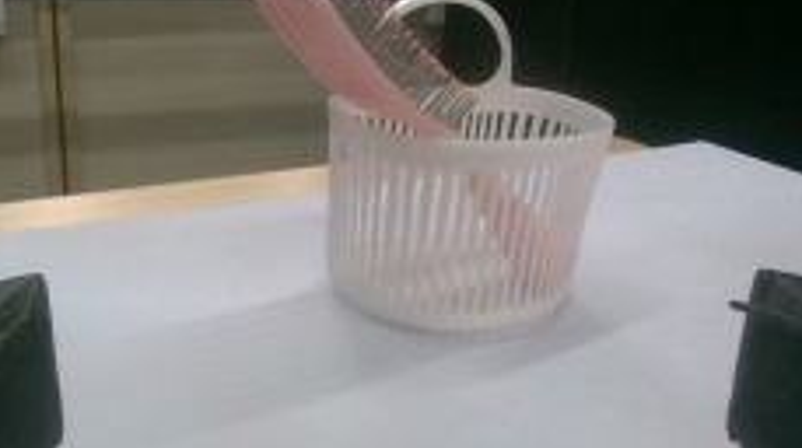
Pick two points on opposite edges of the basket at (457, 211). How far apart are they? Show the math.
Actual span ≈ 12.2 cm
Opposite edges: (329, 131), (589, 202)
Apparent span = √((589 - 329)² + (202 - 131)²) = 270 px
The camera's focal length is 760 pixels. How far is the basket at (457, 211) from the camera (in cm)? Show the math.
Distance from the camera = focal length · actual span / apparent span = 760 · 12.2 / 270 = 34.3 cm
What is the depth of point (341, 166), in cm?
34.2
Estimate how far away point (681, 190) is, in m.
0.567
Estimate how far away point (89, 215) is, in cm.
50.1
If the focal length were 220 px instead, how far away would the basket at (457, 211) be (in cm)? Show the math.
Distance from the camera = focal length · actual span / apparent span = 220 · 12.2 / 270 = 9.9 cm
